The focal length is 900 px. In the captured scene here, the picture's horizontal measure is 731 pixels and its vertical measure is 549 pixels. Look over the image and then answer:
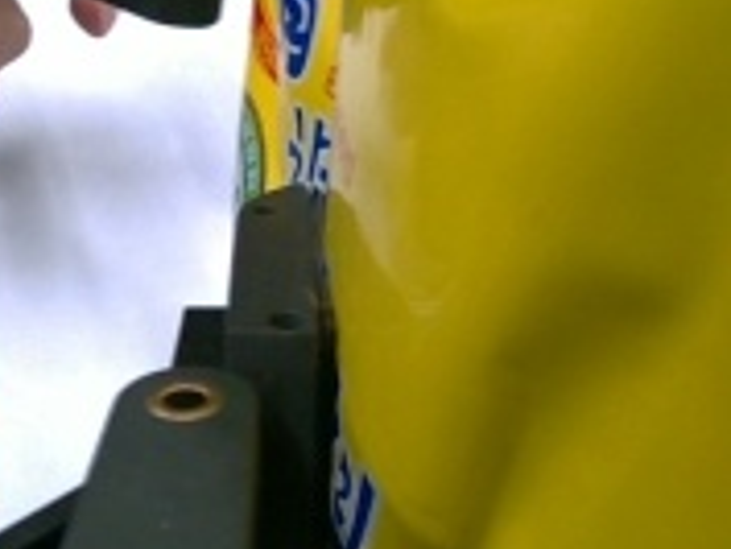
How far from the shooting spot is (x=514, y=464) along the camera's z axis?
68 millimetres

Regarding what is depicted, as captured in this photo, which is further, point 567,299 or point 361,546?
point 361,546

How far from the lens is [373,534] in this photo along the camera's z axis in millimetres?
85

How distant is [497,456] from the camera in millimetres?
68

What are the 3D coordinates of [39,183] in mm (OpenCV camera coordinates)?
(-109, -30, 292)

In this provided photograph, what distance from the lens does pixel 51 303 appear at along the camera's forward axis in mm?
251

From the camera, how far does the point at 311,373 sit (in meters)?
0.086

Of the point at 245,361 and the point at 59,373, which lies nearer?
the point at 245,361

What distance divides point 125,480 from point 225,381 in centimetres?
1.5

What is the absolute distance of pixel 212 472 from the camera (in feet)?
0.224

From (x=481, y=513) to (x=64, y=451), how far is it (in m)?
0.166

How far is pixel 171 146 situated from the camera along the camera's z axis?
0.304m

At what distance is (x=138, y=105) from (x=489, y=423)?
0.282 m

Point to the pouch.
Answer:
(704, 150)

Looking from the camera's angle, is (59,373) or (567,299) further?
(59,373)

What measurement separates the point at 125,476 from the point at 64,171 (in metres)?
0.249

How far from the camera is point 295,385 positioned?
8.6cm

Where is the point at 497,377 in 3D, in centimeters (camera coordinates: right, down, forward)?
(0.9, 0.7, 6.5)
